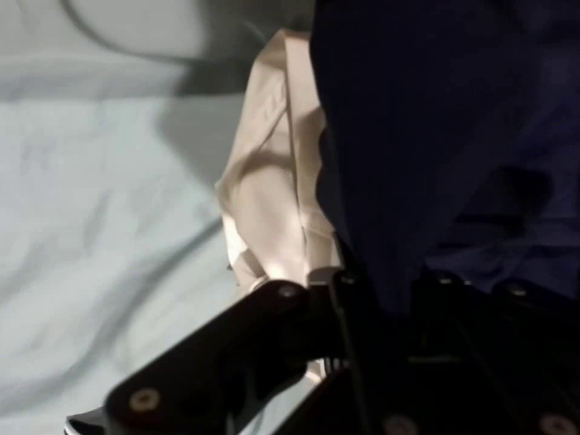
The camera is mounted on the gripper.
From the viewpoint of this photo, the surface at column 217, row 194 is 0.271 m away.
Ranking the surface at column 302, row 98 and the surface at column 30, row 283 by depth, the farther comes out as the surface at column 30, row 283.
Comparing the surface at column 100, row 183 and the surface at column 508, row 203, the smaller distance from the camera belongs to the surface at column 508, row 203.
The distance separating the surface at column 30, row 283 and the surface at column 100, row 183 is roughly 0.093 m.
